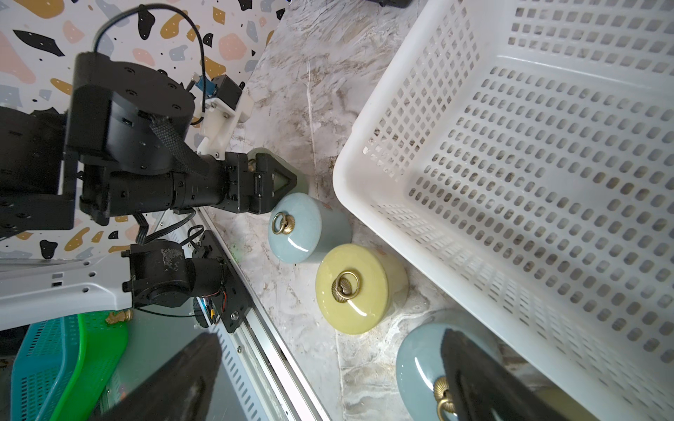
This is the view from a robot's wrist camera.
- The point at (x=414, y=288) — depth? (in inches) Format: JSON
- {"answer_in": 10.9}
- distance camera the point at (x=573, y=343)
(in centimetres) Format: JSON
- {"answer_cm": 16.3}
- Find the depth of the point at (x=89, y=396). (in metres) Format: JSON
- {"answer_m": 0.560}
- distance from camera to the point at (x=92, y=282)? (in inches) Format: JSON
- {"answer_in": 11.4}
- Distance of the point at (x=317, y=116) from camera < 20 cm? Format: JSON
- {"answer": false}
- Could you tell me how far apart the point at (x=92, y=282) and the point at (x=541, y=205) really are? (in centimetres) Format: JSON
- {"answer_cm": 50.8}
